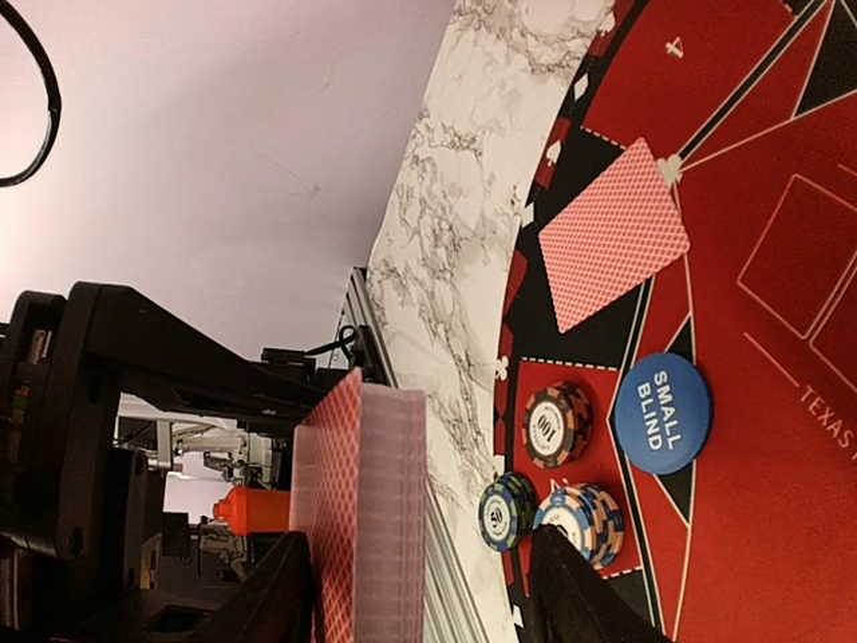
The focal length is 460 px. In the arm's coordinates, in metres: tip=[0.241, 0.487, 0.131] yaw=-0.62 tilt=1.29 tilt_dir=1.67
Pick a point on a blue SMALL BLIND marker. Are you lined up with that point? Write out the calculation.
Blue SMALL BLIND marker: at (664, 409)
Spot straight below the gripper: (709, 500)
Gap right in the image ≈ -0.015 m
Gap up in the image ≈ 0.038 m
Image right, in the arm's axes = (cos(yaw), sin(yaw)) = (cos(-0.62), sin(-0.62)) = (0.814, -0.581)
Image up, in the arm's axes = (-sin(yaw), cos(yaw)) = (0.581, 0.814)
Move = gap right × image right + gap up × image up = -0.015 × (0.814, -0.581) + 0.038 × (0.581, 0.814) = (0.010, 0.040) m
Target = tip + move = (0.241, 0.487) + (0.010, 0.040) = (0.251, 0.527) m
Length of the move = √(0.010² + 0.040²) = 0.041 m
Lined up (within 0.02 m)? 0.041 ≥ 0.02, so no
